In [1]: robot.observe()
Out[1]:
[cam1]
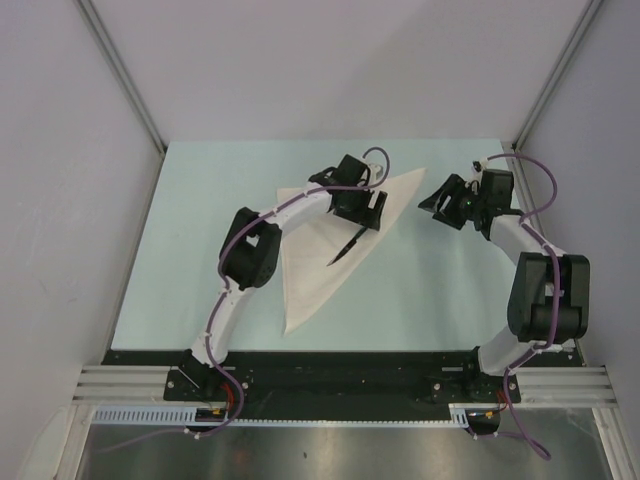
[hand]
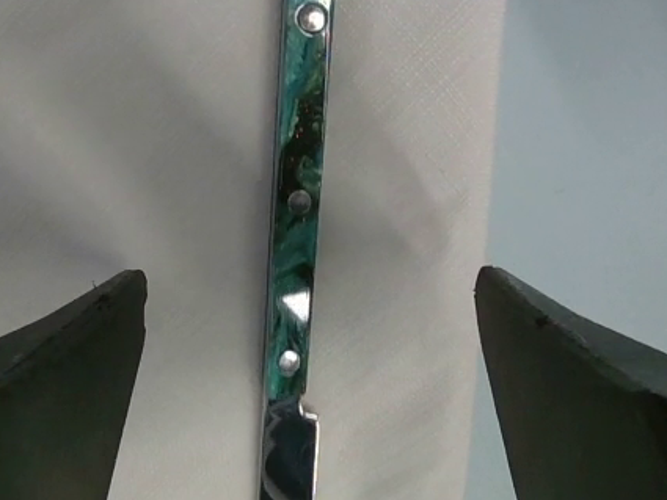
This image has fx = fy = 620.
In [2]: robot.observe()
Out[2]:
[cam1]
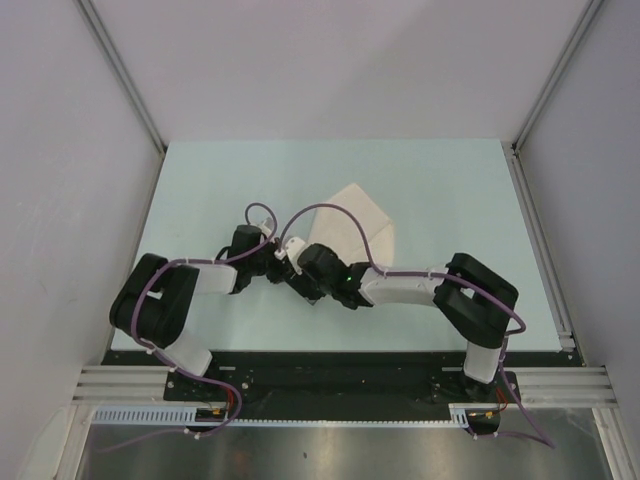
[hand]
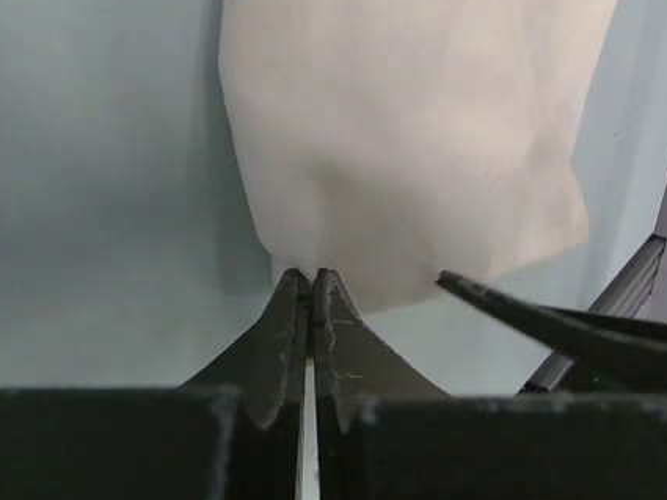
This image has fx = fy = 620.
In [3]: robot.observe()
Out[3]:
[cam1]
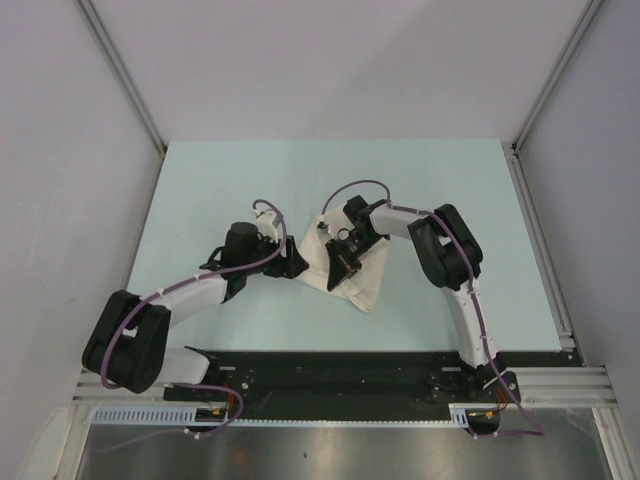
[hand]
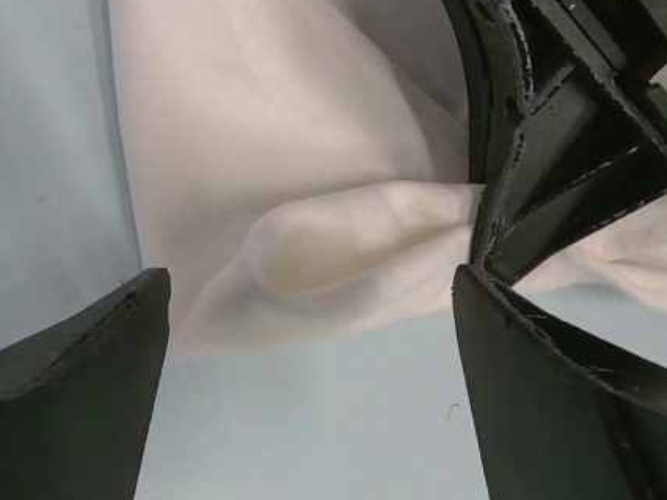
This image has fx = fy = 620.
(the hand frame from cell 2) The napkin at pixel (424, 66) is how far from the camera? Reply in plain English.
It's 18 cm away.
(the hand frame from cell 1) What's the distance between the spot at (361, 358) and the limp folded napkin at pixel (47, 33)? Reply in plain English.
Just about 12 cm.
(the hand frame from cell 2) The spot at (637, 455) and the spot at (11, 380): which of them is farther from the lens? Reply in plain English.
That's the spot at (11, 380).
